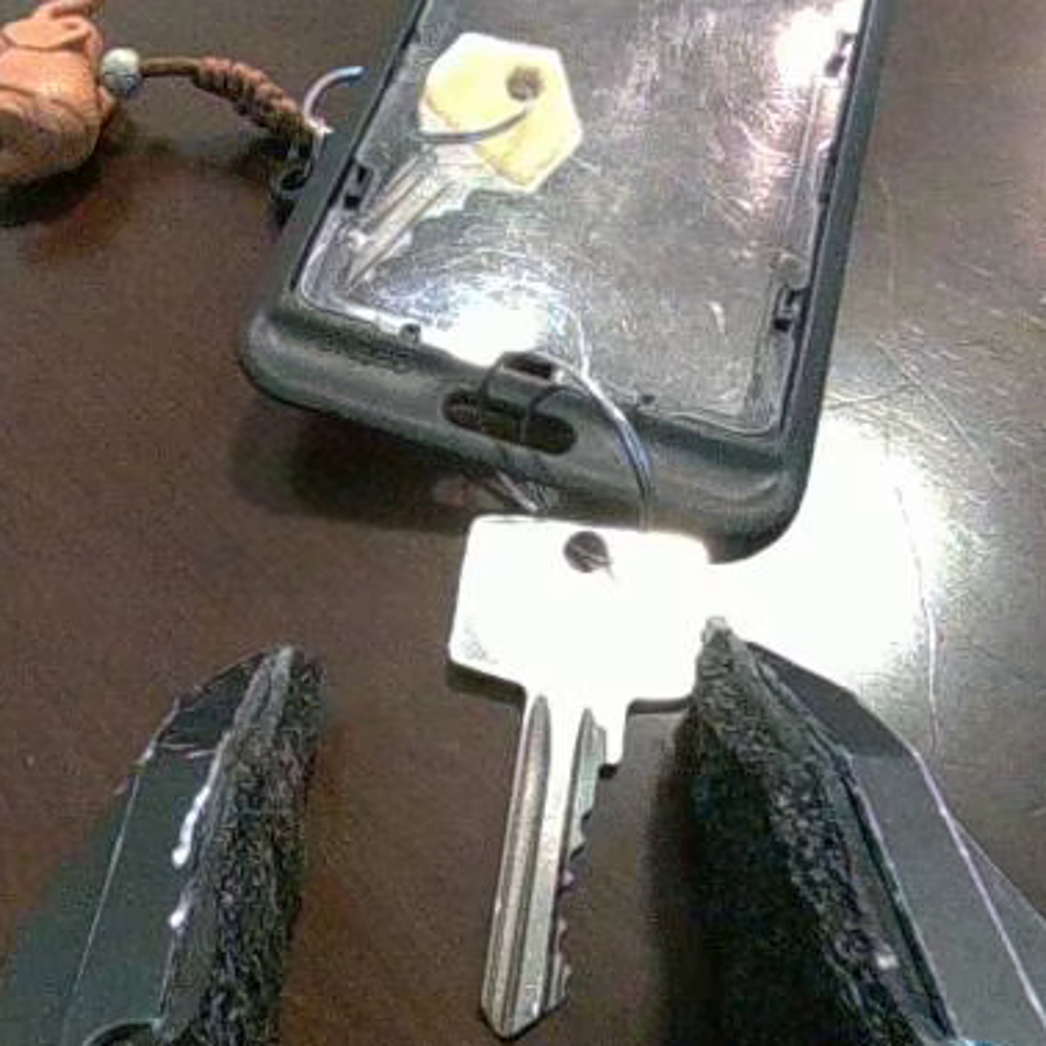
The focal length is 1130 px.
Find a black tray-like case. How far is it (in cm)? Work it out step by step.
Location: (668, 264)
Opposite edges: (363, 97), (842, 261)
Apparent size = √((842 - 363)² + (261 - 97)²) = 506 px
Actual size ≈ 6.3 cm
Distance = focal length × actual size / apparent size = 1130 × 6.3 / 506 = 14.1 cm
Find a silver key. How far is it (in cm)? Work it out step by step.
Location: (582, 615)
Opposite edges: (528, 1028), (589, 528)
Apparent size = √((589 - 528)² + (1028 - 528)²) = 504 px
Actual size ≈ 5.2 cm
Distance = focal length × actual size / apparent size = 1130 × 5.2 / 504 = 11.7 cm
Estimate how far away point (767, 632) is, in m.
0.120
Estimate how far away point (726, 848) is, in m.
0.095
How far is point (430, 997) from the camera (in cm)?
10.5
